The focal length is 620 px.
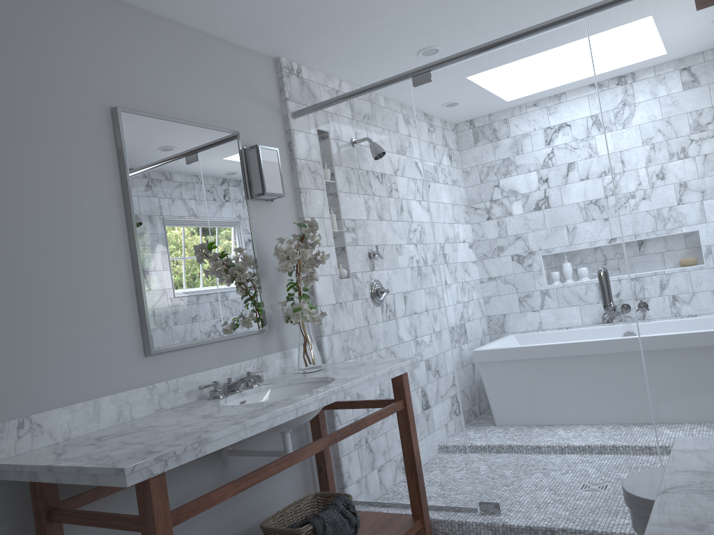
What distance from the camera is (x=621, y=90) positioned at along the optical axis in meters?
7.03

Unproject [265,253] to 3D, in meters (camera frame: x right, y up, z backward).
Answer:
(-0.46, 0.07, -3.07)

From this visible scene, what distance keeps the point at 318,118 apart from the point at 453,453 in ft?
13.4

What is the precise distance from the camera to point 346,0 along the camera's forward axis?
283cm

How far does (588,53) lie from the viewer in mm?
7218

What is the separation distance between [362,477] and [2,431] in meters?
4.18

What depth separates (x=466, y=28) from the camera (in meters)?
3.37

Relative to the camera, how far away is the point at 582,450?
4.96 meters

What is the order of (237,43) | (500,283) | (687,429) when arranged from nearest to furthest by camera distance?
(237,43), (687,429), (500,283)

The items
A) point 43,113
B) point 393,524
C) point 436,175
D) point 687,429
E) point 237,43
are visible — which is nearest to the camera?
point 43,113

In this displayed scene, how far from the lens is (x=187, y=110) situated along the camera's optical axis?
2.77m

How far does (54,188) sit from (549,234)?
557 centimetres

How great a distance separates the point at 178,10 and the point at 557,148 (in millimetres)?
5401

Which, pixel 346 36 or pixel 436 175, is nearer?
pixel 346 36

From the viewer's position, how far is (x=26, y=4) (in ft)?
7.16

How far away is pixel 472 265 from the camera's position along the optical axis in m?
7.08

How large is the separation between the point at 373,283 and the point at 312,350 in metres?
3.36

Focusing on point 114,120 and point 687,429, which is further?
point 687,429

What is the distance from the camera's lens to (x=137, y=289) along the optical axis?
94.1 inches

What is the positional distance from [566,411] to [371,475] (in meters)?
1.84

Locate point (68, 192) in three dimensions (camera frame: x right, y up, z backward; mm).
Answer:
(-1030, 268, -2210)

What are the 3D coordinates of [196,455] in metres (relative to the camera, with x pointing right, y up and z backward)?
(-0.45, -0.52, -1.71)

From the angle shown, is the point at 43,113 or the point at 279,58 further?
the point at 279,58
